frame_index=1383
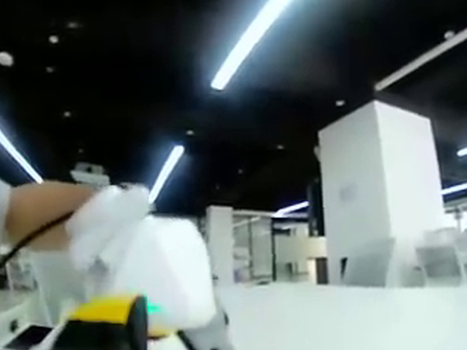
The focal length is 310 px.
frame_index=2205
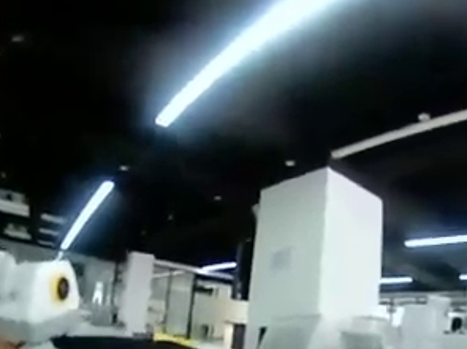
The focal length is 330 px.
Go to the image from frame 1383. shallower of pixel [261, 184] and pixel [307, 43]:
pixel [307, 43]
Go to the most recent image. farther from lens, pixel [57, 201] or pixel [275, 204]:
pixel [57, 201]
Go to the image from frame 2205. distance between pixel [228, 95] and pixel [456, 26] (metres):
1.92
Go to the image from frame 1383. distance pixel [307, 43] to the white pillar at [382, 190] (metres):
1.55
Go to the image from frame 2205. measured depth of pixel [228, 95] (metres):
2.89
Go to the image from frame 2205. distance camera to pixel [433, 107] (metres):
2.47
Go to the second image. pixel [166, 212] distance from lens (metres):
4.89
